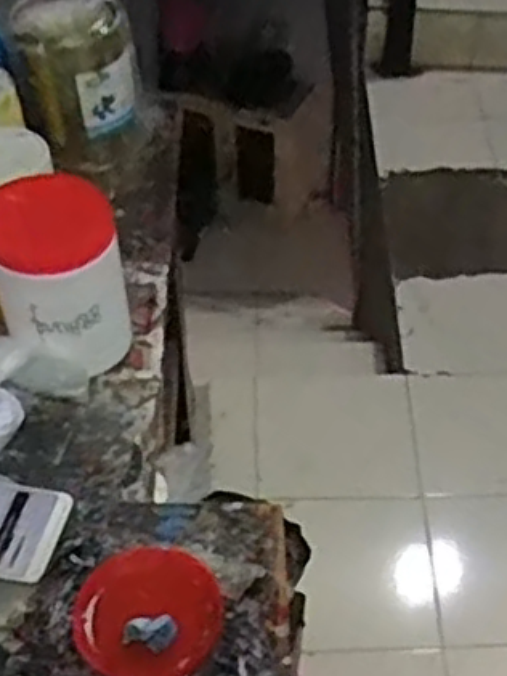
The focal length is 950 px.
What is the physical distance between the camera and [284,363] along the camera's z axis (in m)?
1.910

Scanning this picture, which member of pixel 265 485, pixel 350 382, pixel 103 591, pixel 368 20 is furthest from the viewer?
pixel 368 20

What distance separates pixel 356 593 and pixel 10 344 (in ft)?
3.782

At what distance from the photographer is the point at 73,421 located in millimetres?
808

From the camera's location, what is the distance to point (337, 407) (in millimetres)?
1865

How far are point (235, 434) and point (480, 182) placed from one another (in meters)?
0.918

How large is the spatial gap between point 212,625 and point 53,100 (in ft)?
1.887

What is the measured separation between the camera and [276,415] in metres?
1.802

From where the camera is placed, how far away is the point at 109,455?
2.590ft

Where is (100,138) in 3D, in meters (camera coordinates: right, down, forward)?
(-0.154, -0.199, 1.031)

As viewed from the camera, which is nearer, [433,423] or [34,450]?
[34,450]

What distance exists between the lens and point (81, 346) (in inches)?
31.26

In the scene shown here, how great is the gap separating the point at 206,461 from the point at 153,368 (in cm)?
86.9

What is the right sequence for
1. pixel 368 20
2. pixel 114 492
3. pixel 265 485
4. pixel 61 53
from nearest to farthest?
pixel 114 492 → pixel 61 53 → pixel 265 485 → pixel 368 20

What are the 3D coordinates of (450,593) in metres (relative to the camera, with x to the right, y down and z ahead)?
(0.371, 0.483, 1.729)

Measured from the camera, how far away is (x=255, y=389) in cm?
181.8

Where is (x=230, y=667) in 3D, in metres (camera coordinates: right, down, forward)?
(-0.017, 0.231, 0.647)

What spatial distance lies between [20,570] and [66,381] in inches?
7.54

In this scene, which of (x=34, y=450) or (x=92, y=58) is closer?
(x=34, y=450)

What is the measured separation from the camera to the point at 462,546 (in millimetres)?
1726

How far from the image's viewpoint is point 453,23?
2.424 metres

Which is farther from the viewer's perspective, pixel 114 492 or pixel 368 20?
pixel 368 20

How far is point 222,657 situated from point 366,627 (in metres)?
1.200
